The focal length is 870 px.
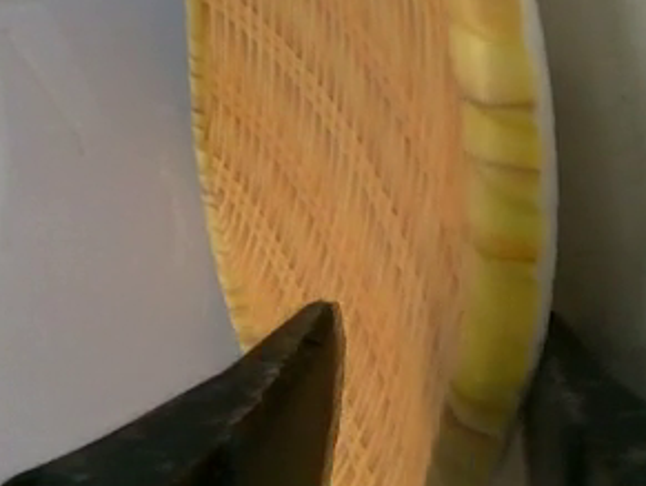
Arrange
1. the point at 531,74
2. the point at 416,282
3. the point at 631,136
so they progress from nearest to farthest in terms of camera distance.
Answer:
the point at 531,74, the point at 631,136, the point at 416,282

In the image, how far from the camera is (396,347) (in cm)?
19.4

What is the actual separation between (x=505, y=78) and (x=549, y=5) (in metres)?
0.04

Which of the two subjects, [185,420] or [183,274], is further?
[183,274]

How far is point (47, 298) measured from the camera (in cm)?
29.1

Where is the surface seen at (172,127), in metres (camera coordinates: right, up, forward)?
(-0.050, 0.039, 0.307)

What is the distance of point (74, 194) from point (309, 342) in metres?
0.19

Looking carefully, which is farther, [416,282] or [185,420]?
[416,282]

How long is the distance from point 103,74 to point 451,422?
212 mm

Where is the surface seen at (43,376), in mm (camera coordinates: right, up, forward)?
(-86, -41, 288)

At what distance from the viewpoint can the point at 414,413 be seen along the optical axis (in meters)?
0.18

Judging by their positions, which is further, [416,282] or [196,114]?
[196,114]

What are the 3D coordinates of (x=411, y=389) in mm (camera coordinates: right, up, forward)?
(19, -31, 186)

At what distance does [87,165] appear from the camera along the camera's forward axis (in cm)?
29.8

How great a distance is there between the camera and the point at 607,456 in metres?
0.08

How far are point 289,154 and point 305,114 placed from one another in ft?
0.06

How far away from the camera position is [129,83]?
0.30 m

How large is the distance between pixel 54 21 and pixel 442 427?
0.728 ft

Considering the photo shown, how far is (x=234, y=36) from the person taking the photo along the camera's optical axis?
0.27 metres

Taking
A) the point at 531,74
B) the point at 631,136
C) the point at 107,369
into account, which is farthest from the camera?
the point at 107,369

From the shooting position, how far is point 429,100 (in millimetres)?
155

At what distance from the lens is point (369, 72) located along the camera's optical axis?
0.19m

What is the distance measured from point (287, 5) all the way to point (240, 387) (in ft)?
0.46
